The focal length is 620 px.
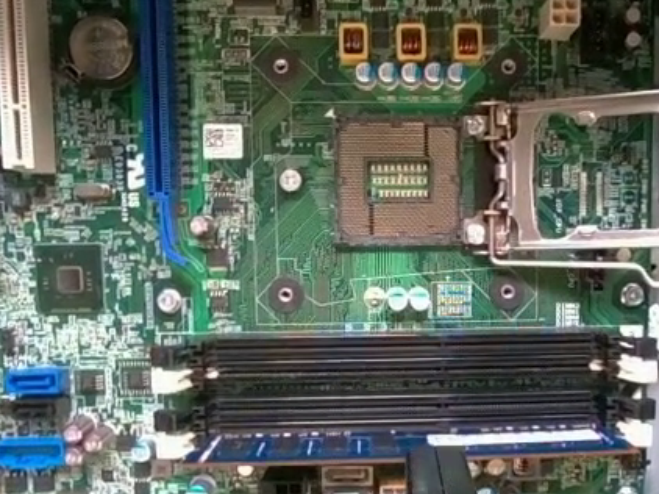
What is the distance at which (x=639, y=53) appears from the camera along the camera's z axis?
20.0cm

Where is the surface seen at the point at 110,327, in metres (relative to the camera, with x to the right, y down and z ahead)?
(-0.073, 0.027, 0.213)

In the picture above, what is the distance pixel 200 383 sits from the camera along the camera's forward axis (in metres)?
0.203

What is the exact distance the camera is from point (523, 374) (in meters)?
0.199

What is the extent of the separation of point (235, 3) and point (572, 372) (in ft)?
0.539

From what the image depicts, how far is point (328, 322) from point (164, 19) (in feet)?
0.358

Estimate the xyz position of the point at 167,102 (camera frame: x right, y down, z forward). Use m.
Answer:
(-0.051, -0.046, 0.207)

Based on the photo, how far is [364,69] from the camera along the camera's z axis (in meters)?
0.199

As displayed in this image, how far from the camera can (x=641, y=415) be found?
18.3 cm

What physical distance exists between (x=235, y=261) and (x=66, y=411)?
7.6 cm

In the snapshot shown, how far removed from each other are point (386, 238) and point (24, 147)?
115mm

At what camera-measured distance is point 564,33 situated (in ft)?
0.648

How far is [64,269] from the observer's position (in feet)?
0.700

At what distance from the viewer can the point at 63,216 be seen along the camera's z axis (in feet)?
0.701

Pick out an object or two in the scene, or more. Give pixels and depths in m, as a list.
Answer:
- processor socket [400, 182]: 0.206 m
- white latches [637, 432]: 0.183 m
- ram [297, 449]: 0.193 m
